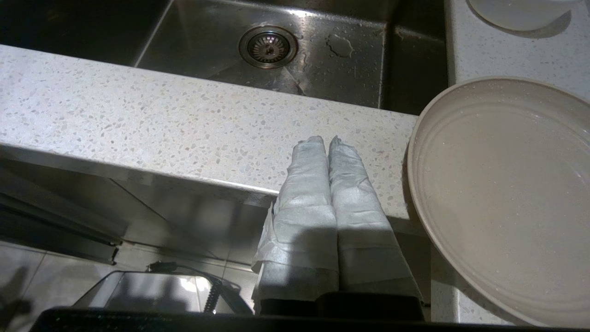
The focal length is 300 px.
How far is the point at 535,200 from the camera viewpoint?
242mm

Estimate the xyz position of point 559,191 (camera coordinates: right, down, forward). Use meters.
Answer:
(0.219, 0.020, 0.244)

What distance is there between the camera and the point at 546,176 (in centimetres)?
25.0

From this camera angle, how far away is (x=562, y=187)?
0.246 meters

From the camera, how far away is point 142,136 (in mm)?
262

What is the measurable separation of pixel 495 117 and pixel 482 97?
0.022 m

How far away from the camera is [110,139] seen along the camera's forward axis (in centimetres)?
26.0

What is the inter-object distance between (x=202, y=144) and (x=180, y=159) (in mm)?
22

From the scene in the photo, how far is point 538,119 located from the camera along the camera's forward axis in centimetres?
26.7

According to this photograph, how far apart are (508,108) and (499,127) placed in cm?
2.1

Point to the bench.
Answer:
(138, 120)

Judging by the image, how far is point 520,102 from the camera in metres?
0.270

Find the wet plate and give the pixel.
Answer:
(502,193)

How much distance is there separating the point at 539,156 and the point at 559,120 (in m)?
0.039

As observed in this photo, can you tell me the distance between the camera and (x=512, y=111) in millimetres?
271

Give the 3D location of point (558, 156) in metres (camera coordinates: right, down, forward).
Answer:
(0.230, -0.010, 0.256)
